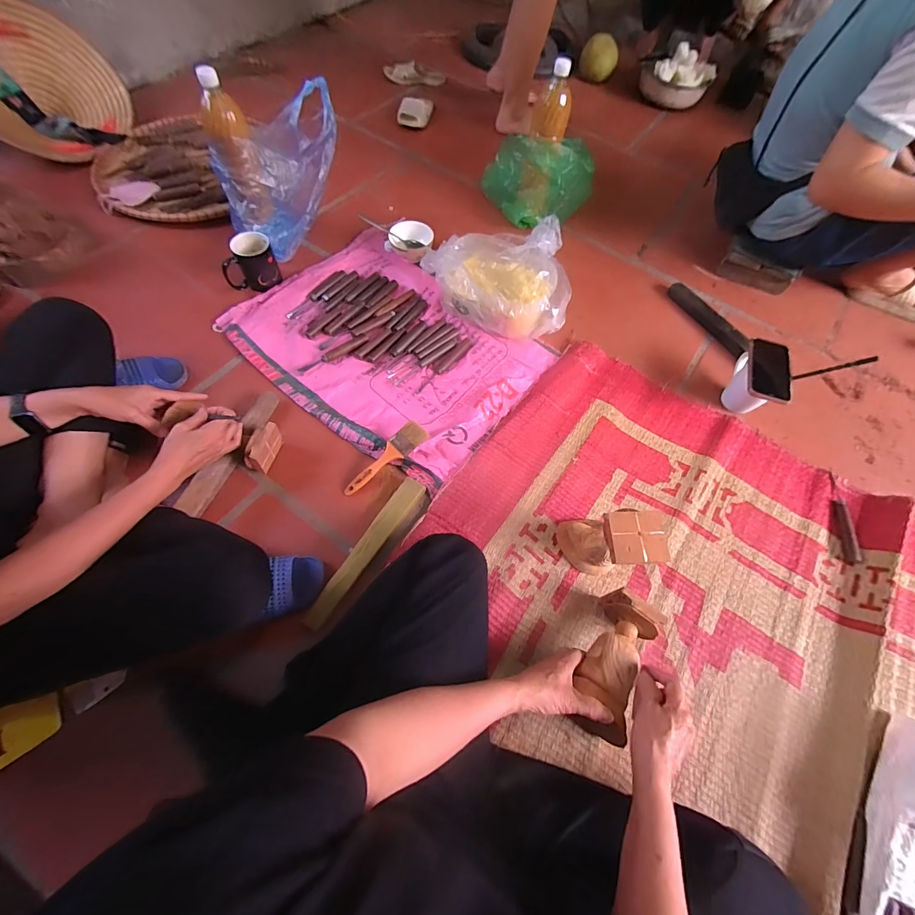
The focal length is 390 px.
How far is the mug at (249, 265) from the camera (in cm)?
87.6
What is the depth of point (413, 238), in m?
0.947
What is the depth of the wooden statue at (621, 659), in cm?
55.9
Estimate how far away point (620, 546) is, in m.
0.568
